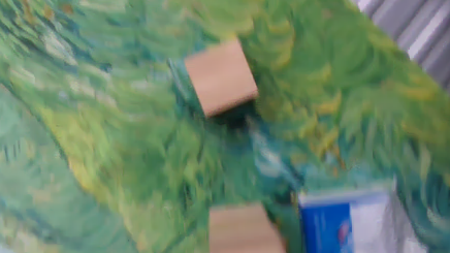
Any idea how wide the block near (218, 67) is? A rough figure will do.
Best guess: 6 cm.
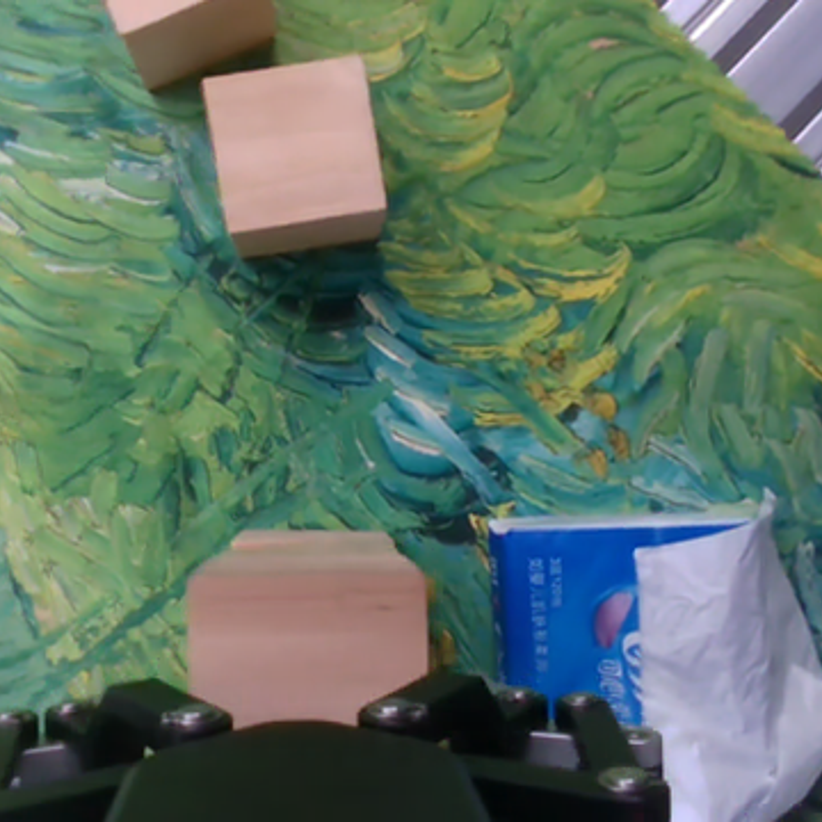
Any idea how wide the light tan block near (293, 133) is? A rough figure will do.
Best guess: 6 cm.
